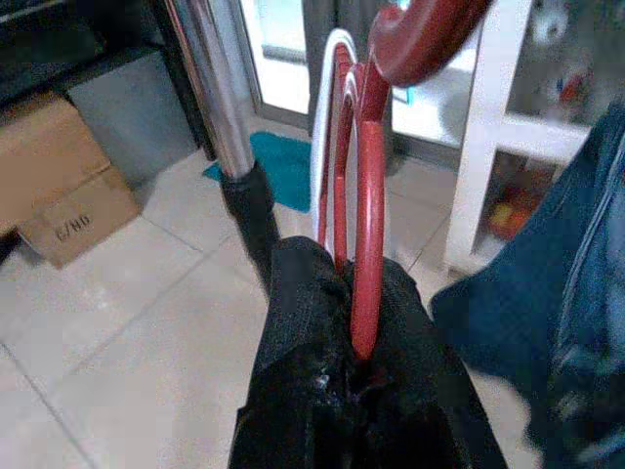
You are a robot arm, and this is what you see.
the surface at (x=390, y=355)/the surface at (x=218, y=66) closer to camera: surface at (x=390, y=355)
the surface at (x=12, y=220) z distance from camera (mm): 1072
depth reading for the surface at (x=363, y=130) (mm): 66
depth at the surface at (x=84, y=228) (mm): 1229
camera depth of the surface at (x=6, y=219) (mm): 1062
